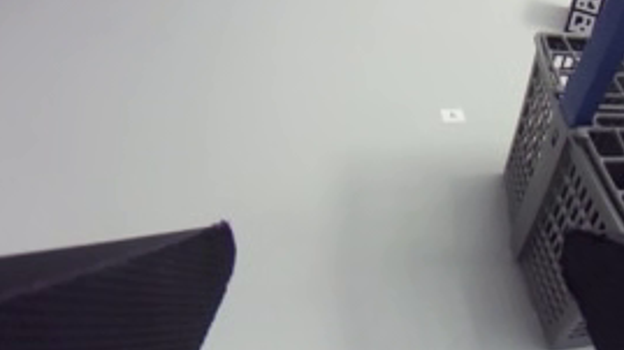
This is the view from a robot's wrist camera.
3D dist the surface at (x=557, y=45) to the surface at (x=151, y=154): 295 mm
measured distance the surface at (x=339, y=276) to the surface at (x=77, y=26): 402 mm
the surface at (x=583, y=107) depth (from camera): 210 mm
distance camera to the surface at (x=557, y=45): 273 mm
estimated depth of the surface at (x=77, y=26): 516 mm
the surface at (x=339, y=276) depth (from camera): 314 mm
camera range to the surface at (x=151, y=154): 389 mm
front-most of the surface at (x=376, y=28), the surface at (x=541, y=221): The surface at (x=541, y=221)
